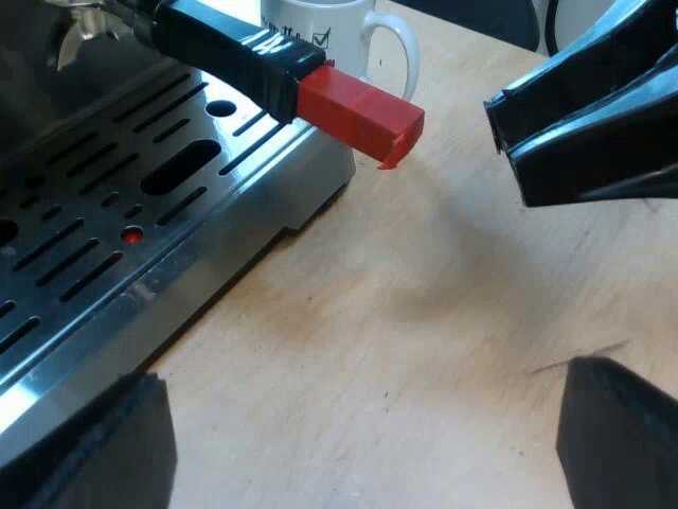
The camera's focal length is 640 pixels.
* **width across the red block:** 1.0 inches
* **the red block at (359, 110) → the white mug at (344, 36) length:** 9.1 inches
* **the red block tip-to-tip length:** 1.9 inches
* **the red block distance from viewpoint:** 9.2 inches
